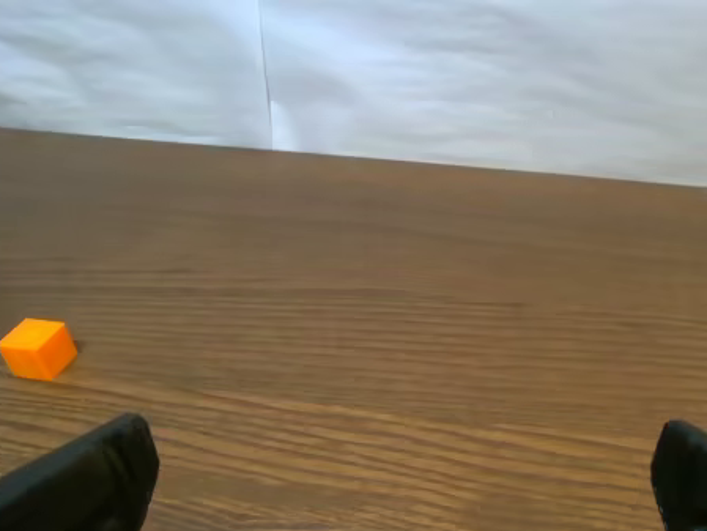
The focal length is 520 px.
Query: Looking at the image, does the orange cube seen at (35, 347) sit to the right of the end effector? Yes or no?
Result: No
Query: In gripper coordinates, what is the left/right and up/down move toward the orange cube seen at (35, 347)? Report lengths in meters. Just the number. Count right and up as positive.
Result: -0.223, -0.102
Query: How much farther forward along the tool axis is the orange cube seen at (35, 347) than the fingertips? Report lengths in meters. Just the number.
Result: 0.175
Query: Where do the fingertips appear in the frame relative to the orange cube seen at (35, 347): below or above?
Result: Below
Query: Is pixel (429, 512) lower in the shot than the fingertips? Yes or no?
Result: Yes
